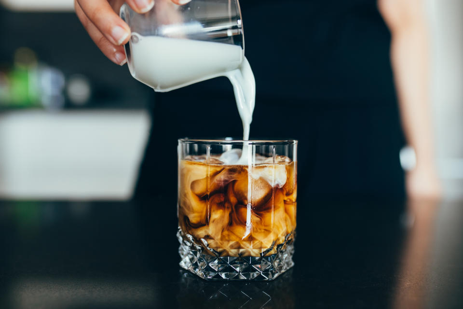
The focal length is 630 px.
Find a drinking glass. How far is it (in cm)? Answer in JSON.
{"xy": [237, 207], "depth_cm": 42.5}
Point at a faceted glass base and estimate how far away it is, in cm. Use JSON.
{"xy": [234, 263], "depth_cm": 42.7}
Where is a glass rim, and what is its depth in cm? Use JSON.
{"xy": [237, 142], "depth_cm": 42.4}
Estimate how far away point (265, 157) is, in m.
0.435
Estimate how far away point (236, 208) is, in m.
0.425
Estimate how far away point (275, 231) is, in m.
0.435
